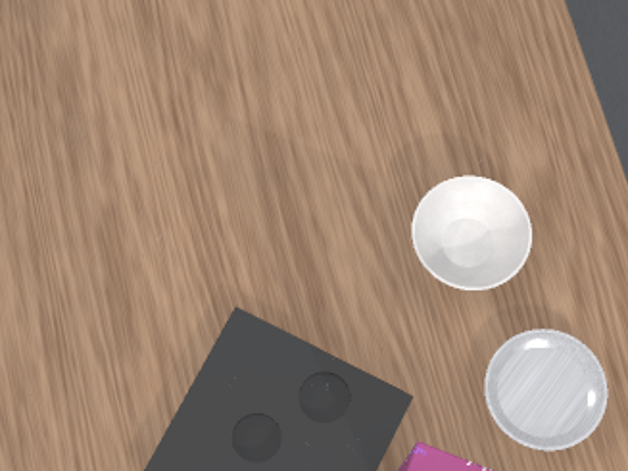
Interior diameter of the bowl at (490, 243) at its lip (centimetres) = 8.1cm
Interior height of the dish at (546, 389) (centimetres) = 1.0cm
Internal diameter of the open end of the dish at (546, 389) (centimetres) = 8.1cm
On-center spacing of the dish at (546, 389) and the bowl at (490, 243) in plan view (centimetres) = 12.1cm
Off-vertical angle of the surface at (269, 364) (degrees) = 90°
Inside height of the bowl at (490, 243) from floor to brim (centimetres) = 2.2cm
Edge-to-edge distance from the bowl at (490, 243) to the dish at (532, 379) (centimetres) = 3.7cm
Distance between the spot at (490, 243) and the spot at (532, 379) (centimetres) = 10.4cm
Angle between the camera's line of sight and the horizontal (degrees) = 71°
